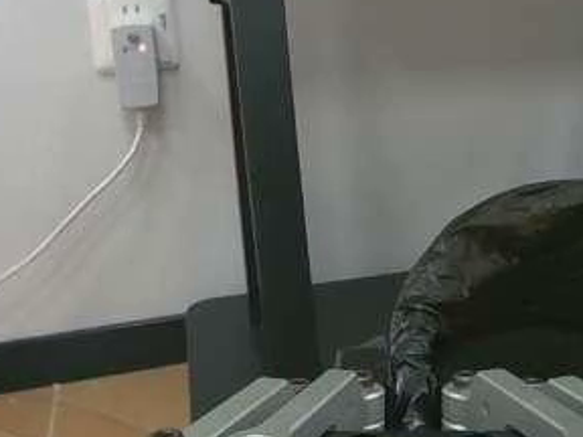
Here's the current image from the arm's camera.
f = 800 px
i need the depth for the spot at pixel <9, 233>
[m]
Estimated at 0.888 m.
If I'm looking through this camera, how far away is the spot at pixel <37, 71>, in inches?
It's roughly 33.0 in from the lens.
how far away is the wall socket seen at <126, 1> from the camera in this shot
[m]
It's about 0.824 m away.
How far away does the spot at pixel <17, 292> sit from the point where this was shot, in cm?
About 91.1 cm.
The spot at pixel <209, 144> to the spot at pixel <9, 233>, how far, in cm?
Somewhere around 23.4 cm.
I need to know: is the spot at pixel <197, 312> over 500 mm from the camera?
Yes.
